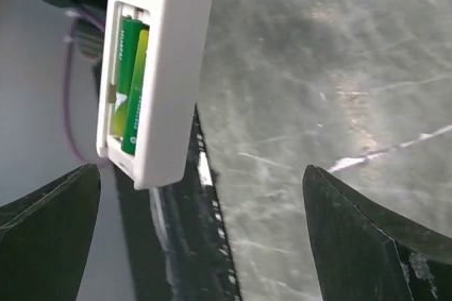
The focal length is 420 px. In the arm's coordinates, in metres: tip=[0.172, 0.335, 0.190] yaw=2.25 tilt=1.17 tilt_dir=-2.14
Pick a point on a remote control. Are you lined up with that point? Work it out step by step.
Remote control: at (160, 9)
Spot straight below the gripper: (362, 189)
Error right in the picture ≈ 0.011 m (measured in the arm's xy plane; from this camera angle, the point appears left of the landing spot)
Error up in the picture ≈ 0.047 m
Picture right, in the arm's axes = (cos(yaw), sin(yaw)) = (cos(2.25), sin(2.25)) = (-0.628, 0.778)
Picture up, in the arm's axes = (-sin(yaw), cos(yaw)) = (-0.778, -0.628)
Move = error right * picture right + error up * picture up = 0.011 * (-0.628, 0.778) + 0.047 * (-0.778, -0.628) = (-0.043, -0.021) m
Target = tip + move = (0.172, 0.335) + (-0.043, -0.021) = (0.129, 0.314) m
Length of the move = sqrt((-0.043)^2 + (-0.021)^2) = 0.048 m
Lined up (within 0.02 m)? 0.048 >= 0.02, so no
